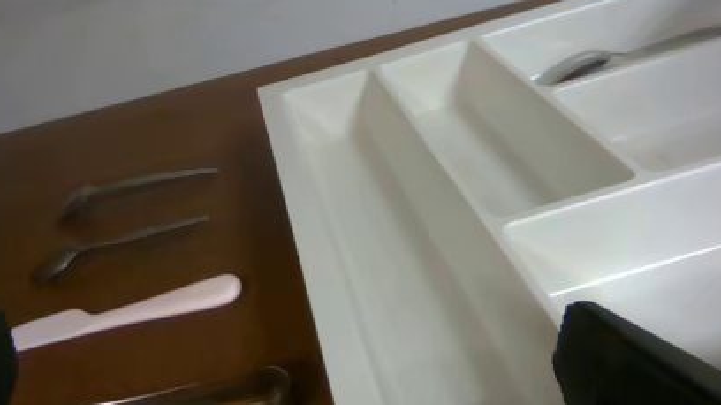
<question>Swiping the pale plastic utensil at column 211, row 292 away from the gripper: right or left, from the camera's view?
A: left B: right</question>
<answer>A</answer>
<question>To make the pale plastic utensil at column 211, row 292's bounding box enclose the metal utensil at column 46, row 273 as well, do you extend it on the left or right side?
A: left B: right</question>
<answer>A</answer>
